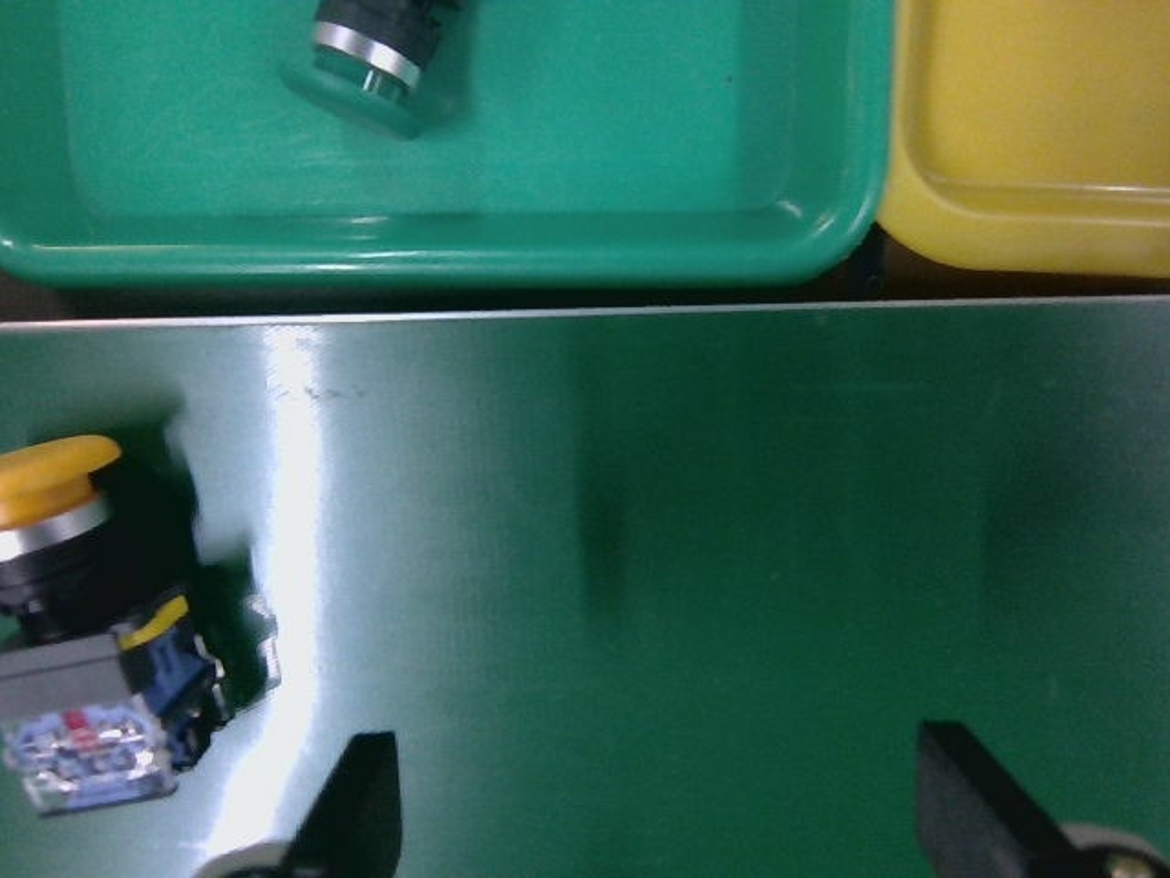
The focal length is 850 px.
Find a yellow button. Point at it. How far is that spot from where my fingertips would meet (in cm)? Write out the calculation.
Where the fingertips would meet: pixel (651, 745), depth ≈ 16.0 cm
Yellow button: pixel (46, 483), depth ≈ 17.1 cm
Forward = object depth - fingertip depth = 17.1 - 16.0 = 1.1 cm
Right of the fingertips ≈ -12.1 cm
Down from the fingertips ≈ -4.9 cm
Distance = sqrt(forward^2 + right^2 + down^2) = sqrt(1.1^2 + (-12.1)^2 + (-4.9)^2) = 13.1 cm
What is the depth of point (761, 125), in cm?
23.4
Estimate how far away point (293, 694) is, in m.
0.203
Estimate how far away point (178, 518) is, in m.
0.197
